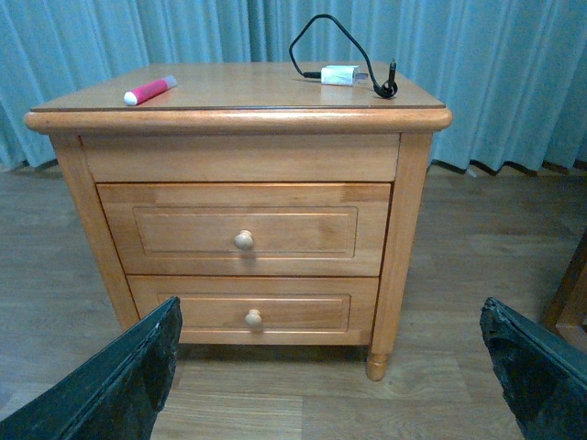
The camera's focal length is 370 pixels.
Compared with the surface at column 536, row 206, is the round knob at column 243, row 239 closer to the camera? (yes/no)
yes
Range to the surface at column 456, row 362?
~68.6 centimeters
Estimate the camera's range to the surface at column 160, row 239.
~49.5 centimeters
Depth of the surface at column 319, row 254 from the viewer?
~50.1 centimeters
